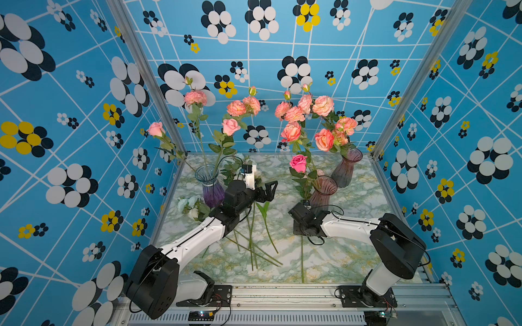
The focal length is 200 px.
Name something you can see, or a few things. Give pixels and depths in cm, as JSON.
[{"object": "single pink rose stem", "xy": [324, 138], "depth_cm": 68.7}, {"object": "pink peony flower stem", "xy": [305, 103], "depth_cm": 74.7}]
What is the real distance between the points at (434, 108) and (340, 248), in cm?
70.3
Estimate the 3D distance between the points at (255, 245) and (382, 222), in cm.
53.8
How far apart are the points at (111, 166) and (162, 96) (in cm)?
44.5
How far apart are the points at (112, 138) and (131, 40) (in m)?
0.388
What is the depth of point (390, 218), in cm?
49.6
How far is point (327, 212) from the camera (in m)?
0.671
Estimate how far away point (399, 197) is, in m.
1.066
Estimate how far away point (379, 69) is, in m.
0.881
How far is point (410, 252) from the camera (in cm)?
45.9
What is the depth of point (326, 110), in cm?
74.5
